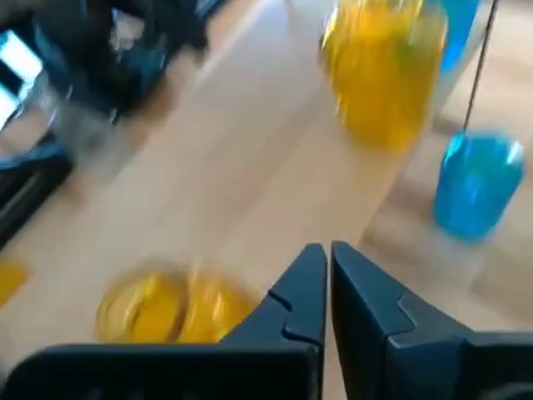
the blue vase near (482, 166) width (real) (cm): 5.9
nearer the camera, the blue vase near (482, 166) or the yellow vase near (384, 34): yellow vase
